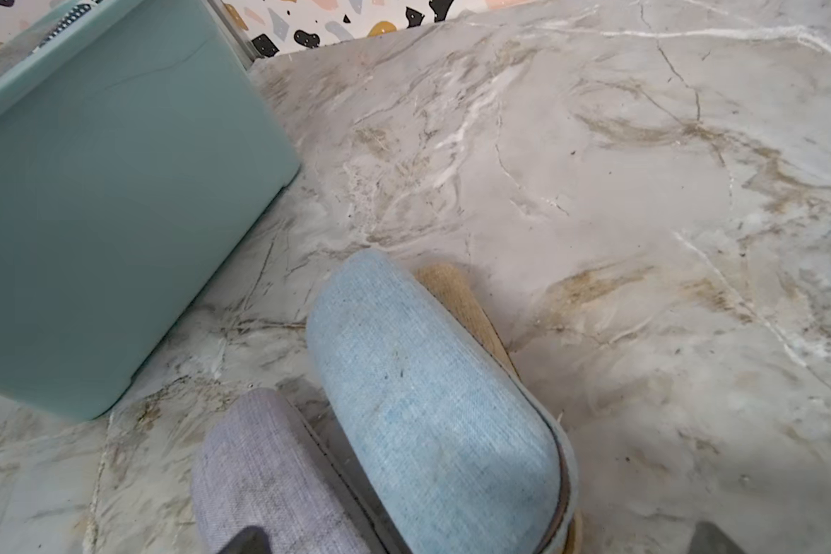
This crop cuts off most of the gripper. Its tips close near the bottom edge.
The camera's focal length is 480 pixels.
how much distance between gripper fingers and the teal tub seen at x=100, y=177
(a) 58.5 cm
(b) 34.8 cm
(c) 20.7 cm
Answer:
b
